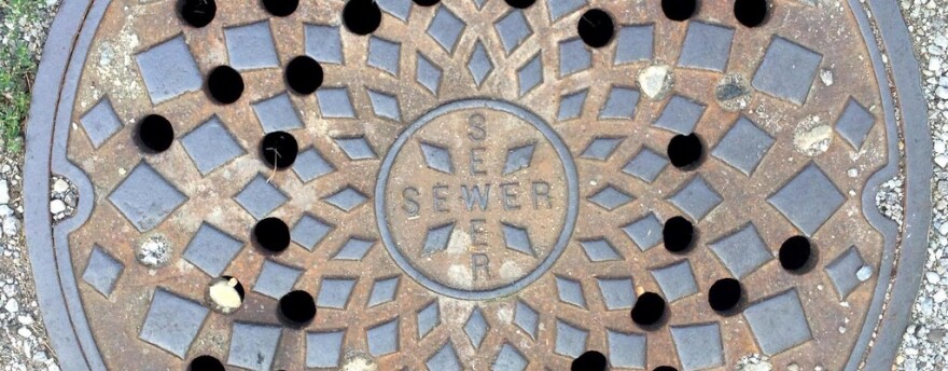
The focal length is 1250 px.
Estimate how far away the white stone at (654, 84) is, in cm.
85.9
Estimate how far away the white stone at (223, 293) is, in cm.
86.6
